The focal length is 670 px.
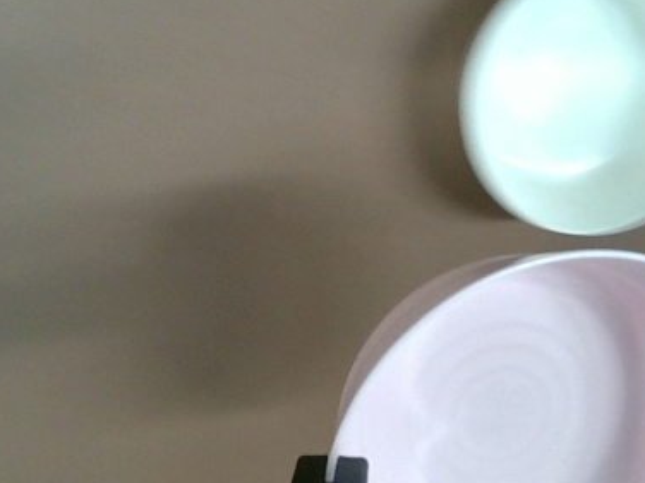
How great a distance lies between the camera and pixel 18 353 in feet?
1.071

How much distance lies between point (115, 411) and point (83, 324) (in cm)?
5.1

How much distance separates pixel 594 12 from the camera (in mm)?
275

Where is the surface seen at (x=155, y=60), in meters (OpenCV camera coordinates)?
(-0.069, -0.075, 0.287)

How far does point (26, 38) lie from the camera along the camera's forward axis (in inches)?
11.06

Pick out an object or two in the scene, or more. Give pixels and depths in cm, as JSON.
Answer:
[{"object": "pale pink bowl", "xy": [580, 429], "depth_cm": 19.0}, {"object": "white bowl", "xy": [606, 84], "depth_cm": 28.5}]

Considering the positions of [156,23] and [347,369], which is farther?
[347,369]

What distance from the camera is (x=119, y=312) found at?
323 millimetres

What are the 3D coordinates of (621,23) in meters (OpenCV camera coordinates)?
(0.127, -0.093, 0.277)

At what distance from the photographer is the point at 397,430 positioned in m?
0.186

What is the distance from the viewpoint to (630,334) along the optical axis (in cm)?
18.1

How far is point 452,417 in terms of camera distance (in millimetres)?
188

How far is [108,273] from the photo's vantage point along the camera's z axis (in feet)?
1.038

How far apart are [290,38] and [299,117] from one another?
33 millimetres

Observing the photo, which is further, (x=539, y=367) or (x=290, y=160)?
(x=290, y=160)

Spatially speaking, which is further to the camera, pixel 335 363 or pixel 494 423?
pixel 335 363

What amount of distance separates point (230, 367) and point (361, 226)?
9.8 centimetres

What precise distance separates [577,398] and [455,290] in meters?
0.062
